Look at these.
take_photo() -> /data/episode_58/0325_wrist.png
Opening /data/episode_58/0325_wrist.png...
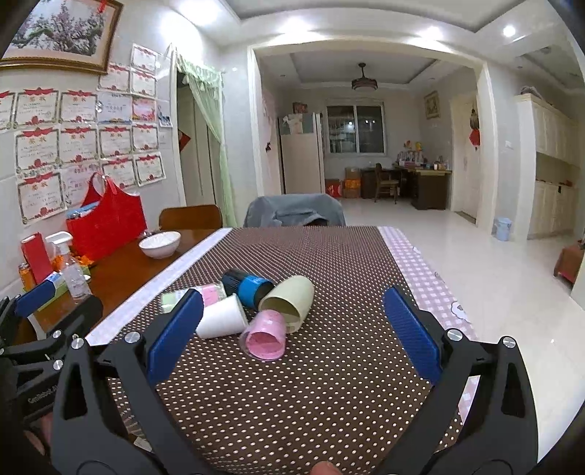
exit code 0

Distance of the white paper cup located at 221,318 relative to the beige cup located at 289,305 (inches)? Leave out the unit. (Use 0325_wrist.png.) 4.6
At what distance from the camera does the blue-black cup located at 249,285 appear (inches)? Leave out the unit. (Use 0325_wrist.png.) 16.2
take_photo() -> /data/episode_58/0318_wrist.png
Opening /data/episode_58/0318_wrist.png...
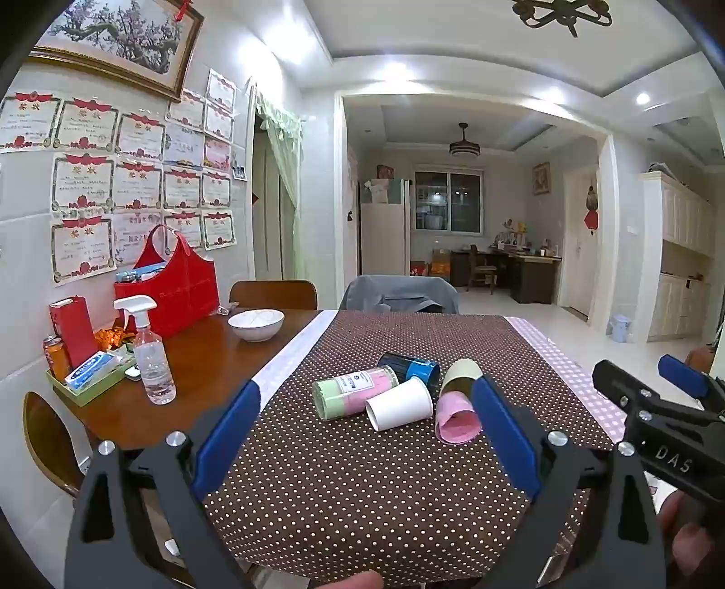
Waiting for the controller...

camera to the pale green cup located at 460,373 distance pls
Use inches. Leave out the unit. 16.9
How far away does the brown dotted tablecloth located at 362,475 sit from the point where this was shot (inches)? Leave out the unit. 12.1
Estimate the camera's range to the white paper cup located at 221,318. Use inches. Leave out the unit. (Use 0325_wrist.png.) 13.3
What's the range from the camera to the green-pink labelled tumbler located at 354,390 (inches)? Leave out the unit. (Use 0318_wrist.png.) 16.4
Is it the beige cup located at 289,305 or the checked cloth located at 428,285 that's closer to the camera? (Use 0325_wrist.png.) beige cup
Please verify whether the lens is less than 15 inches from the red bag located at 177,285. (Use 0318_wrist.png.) No.
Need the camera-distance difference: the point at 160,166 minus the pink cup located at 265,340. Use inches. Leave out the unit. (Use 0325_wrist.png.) 41.8
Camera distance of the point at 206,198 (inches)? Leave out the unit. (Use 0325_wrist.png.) 97.9
